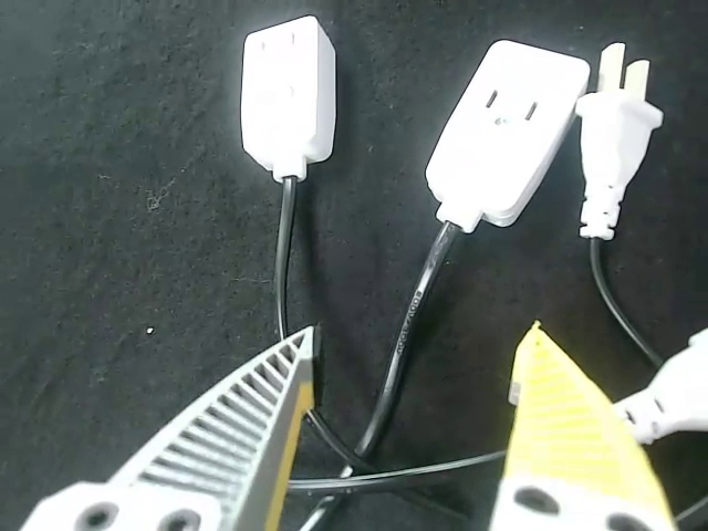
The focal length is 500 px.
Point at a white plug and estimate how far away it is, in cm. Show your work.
Location: (510, 121)
Opposite edges: (458, 225), (545, 50)
Span in the image = √((545 − 458)² + (225 − 50)²) = 195 px
Physical span ≈ 5.6 cm
Distance = focal length × physical span / span in the image = 500 × 5.6 / 195 = 14.4 cm
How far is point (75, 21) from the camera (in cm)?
24.1
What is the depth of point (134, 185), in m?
0.203
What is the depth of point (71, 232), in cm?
20.7
